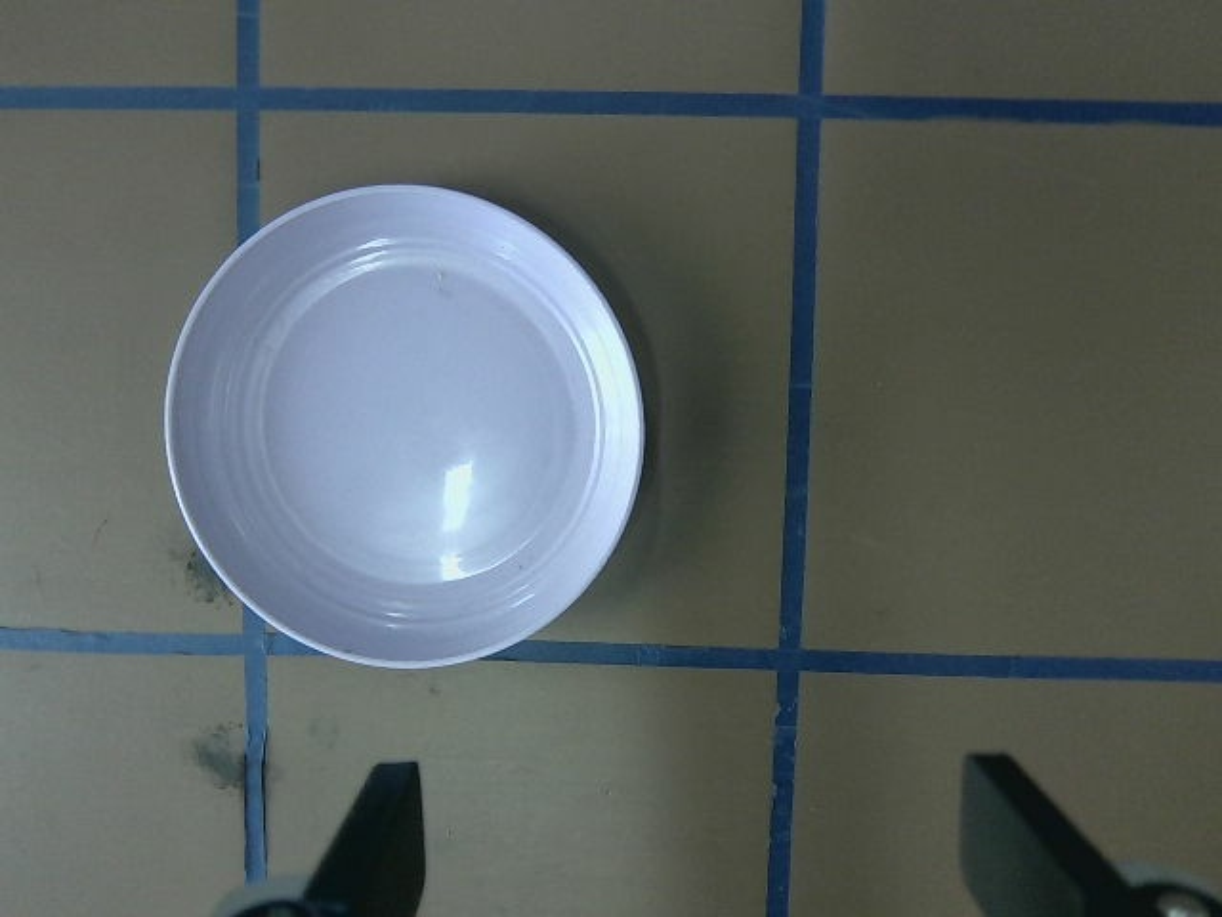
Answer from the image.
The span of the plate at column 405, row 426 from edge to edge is 0.20 m.
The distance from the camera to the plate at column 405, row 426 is 0.39 m.
